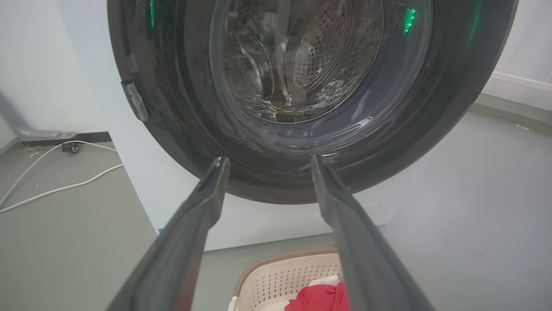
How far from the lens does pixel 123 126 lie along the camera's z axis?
0.30 metres

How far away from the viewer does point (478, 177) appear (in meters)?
0.84

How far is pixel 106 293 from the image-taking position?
0.48 meters

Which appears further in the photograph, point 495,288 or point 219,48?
point 495,288

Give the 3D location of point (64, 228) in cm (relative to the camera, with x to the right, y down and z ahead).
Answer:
(-64.4, 24.1, 61.4)

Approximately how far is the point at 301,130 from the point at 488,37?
297mm

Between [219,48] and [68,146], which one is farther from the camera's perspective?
[68,146]

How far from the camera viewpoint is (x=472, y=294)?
19.22 inches

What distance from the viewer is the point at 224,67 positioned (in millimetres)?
292

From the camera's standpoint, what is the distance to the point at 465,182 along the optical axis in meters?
0.82

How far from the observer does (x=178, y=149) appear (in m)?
0.30

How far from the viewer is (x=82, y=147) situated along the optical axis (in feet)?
3.08

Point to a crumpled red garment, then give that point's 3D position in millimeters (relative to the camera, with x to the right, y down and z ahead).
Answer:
(321,298), at (90, 290, 405)

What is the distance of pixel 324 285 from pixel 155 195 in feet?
1.25

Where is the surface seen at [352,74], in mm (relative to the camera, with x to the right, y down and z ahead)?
(135, -133, 368)

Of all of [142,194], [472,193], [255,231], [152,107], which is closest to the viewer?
[152,107]

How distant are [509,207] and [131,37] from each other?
116.6 centimetres

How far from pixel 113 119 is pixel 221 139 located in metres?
0.15
